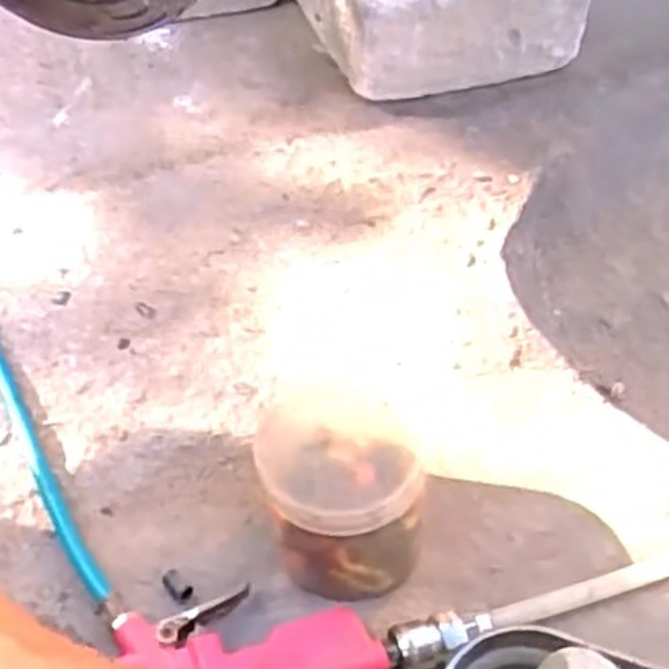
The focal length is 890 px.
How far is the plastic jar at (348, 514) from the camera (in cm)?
45.8
